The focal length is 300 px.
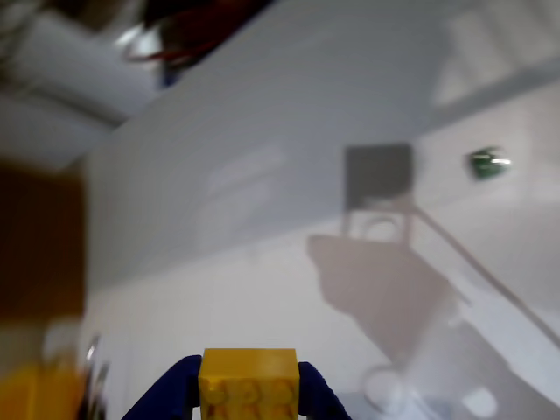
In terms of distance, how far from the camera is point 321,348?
0.843 feet

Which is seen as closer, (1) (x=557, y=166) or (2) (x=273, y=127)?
(1) (x=557, y=166)

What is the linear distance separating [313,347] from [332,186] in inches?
5.50

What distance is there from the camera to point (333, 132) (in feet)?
0.888

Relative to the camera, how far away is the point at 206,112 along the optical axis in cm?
37.8

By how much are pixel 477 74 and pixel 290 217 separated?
178mm

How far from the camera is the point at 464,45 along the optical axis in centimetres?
21.7

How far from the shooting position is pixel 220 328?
326 millimetres

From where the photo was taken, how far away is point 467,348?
199 mm

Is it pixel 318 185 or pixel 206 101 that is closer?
pixel 318 185

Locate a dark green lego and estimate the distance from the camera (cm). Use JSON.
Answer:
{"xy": [486, 162], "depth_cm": 20.2}

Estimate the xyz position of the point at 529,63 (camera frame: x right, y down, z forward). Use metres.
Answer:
(0.161, -0.097, 0.191)

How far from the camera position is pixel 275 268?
0.962ft

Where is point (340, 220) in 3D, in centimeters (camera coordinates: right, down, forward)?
(5.3, 0.6, 25.8)

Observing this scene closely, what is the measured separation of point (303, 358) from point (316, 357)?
1.3cm

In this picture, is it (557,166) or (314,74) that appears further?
(314,74)

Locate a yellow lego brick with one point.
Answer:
(250, 385)

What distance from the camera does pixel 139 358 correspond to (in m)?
0.399

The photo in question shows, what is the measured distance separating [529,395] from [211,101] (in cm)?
39.4
